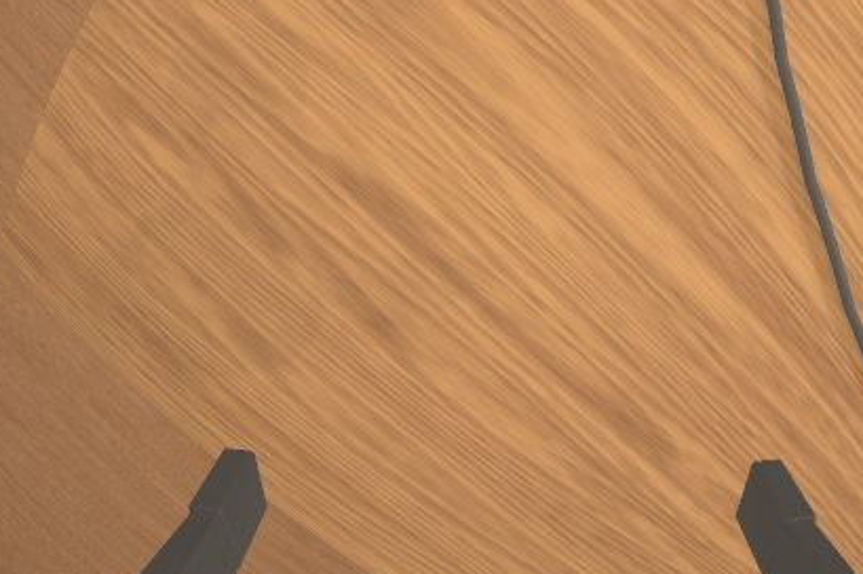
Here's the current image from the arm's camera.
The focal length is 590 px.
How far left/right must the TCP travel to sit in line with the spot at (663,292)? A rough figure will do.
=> 80 millimeters right, more or less.
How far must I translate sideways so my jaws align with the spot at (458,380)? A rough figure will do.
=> It's 22 millimeters left.
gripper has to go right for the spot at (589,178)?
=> yes
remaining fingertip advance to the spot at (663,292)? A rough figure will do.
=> 170 millimeters from the fingertips.
